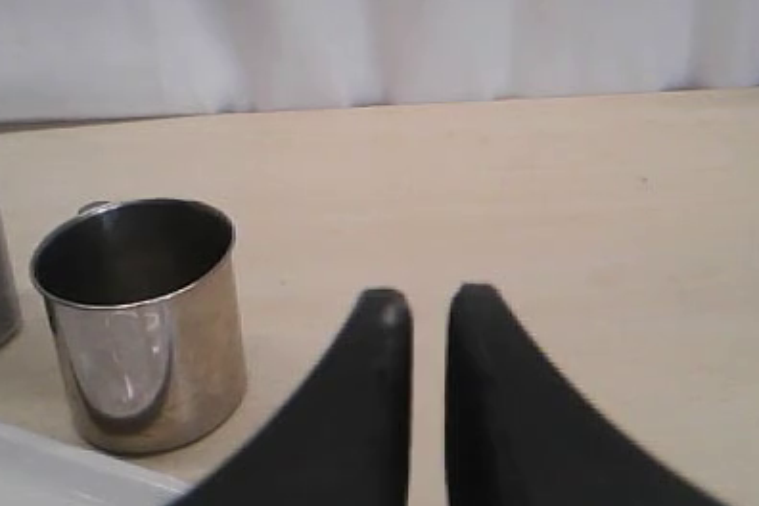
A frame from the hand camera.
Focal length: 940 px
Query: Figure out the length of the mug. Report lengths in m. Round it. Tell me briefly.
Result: Approximately 0.11 m.
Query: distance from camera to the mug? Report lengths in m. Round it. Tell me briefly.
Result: About 0.44 m.
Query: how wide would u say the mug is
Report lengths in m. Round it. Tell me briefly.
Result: Maybe 0.08 m.
